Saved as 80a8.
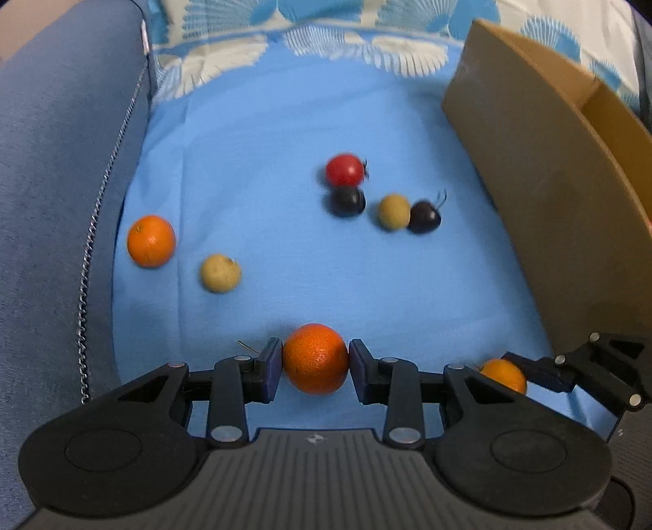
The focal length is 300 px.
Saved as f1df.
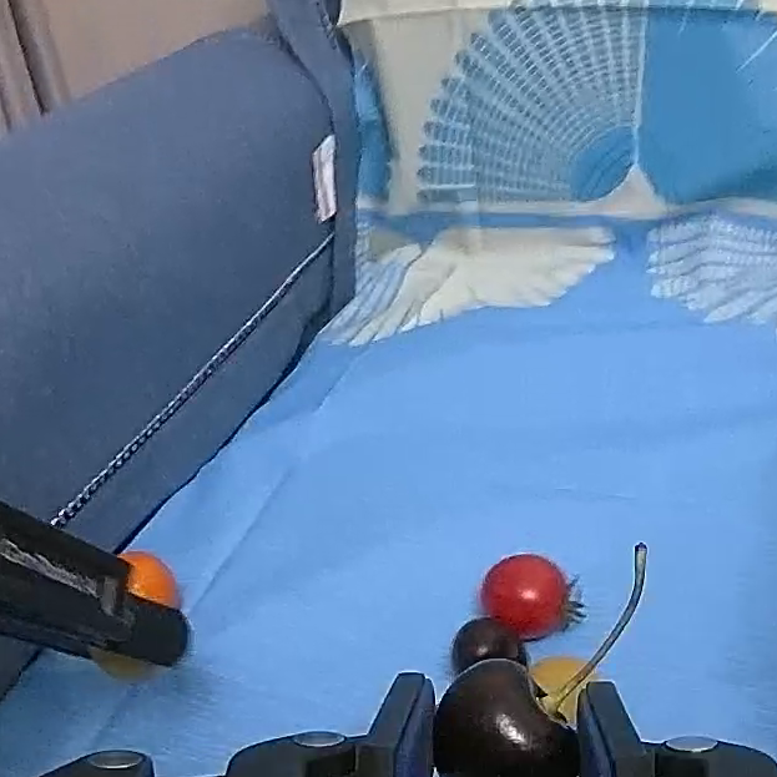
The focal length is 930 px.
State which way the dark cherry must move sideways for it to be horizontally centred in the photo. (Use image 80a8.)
Left.

